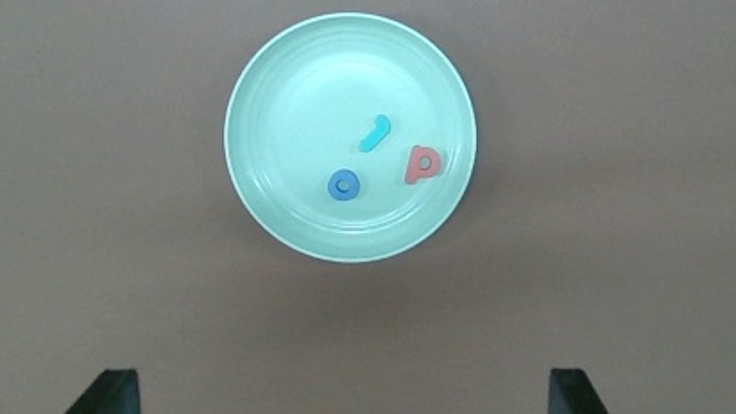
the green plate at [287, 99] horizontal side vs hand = Left.
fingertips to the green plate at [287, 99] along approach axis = 15.9 inches.
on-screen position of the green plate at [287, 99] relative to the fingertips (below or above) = Above.
